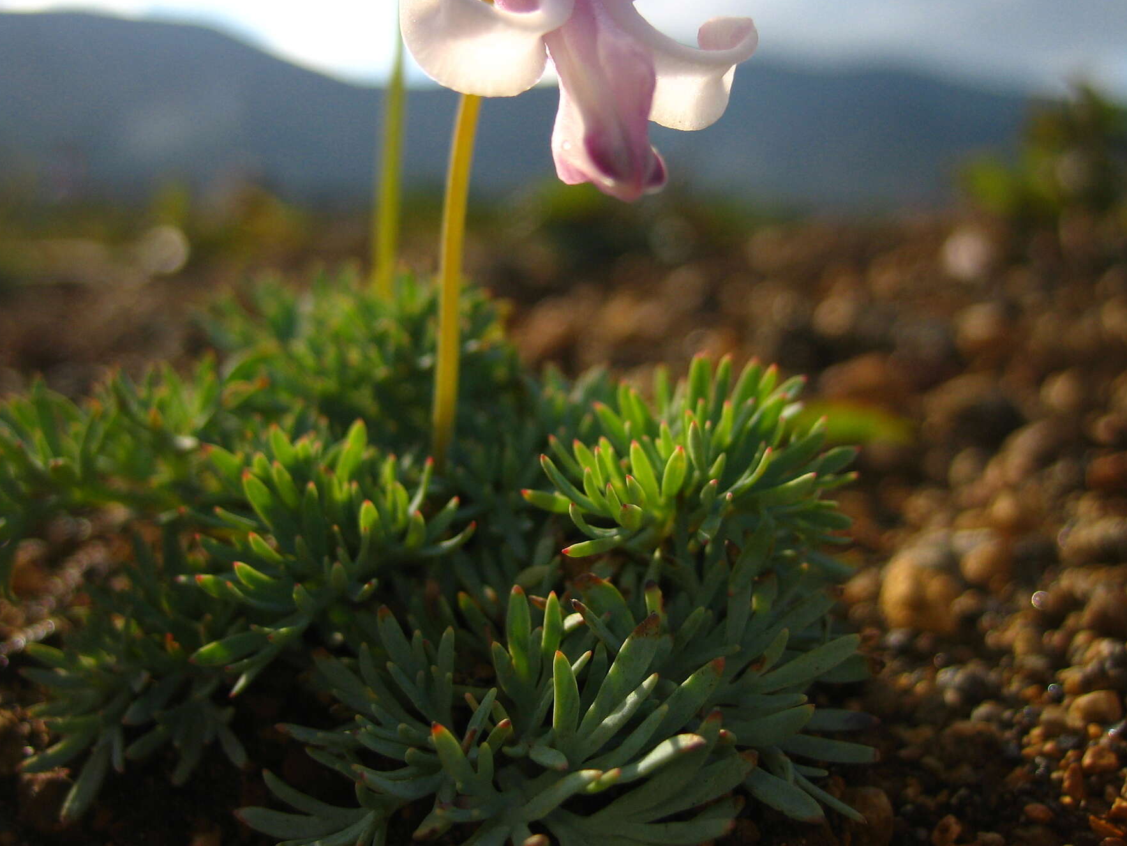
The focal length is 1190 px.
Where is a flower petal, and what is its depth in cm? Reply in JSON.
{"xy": [604, 110], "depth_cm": 7.4}
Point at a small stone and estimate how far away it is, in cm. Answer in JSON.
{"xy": [922, 589], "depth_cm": 11.8}
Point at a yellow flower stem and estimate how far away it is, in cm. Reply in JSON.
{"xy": [454, 275], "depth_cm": 9.4}
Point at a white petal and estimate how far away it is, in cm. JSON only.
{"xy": [473, 32], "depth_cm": 7.2}
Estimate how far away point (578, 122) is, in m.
0.076
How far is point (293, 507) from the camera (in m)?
0.092
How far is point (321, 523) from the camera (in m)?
0.090
